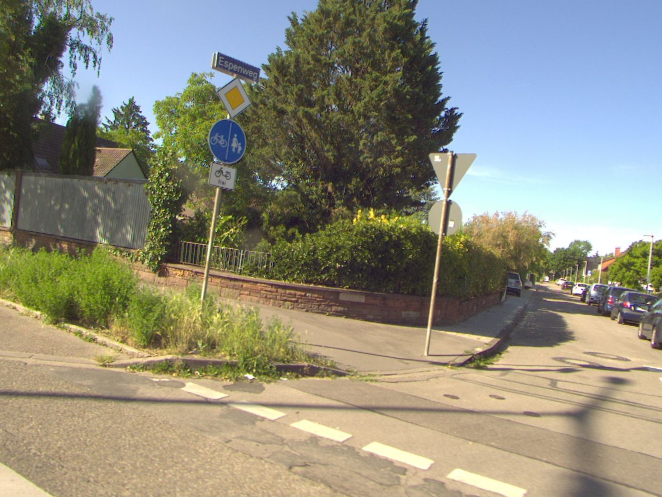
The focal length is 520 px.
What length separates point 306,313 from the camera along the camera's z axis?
33.9 feet

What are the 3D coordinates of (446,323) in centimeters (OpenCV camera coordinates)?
(269, 168, 1224)

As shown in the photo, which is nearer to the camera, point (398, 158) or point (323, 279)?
point (323, 279)

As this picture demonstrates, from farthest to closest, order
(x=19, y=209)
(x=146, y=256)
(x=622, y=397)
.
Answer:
(x=19, y=209)
(x=146, y=256)
(x=622, y=397)

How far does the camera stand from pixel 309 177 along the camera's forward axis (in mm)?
26241

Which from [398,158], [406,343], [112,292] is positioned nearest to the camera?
[112,292]

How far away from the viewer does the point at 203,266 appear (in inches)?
450

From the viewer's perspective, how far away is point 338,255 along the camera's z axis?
10490 mm

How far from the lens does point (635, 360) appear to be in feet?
38.9

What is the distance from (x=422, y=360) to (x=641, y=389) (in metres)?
3.48

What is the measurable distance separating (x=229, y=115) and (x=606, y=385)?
23.3 feet

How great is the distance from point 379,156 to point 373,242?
1790 cm

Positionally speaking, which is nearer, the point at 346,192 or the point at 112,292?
the point at 112,292

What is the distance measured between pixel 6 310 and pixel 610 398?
8651 millimetres

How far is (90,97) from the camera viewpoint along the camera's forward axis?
1439 centimetres

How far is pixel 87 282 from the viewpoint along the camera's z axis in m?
6.69

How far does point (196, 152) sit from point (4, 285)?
27.4 m

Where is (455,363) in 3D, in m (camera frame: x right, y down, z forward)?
(2.06, 1.83, 8.69)

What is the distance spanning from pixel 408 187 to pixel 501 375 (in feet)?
58.5

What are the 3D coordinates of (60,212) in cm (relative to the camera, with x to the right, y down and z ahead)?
(-723, -93, 1364)

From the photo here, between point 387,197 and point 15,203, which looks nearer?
point 15,203

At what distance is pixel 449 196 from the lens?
28.7 feet

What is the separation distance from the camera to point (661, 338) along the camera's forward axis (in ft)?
46.6
